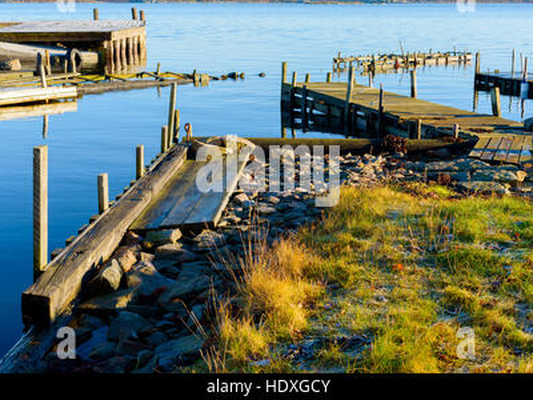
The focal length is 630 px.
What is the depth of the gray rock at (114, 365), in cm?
664.6
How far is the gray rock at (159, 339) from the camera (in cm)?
732.4
